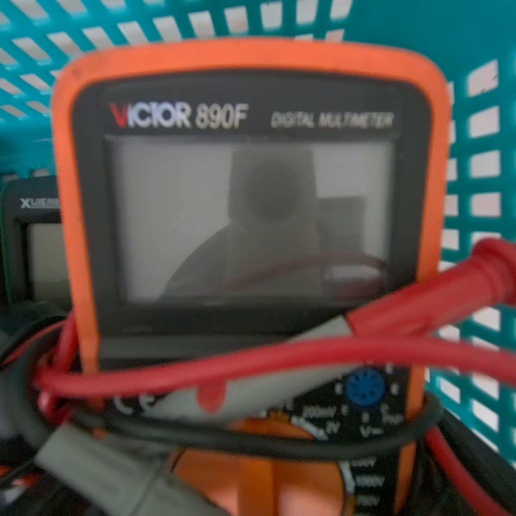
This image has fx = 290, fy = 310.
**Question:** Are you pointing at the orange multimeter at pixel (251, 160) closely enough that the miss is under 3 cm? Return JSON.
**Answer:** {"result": false}

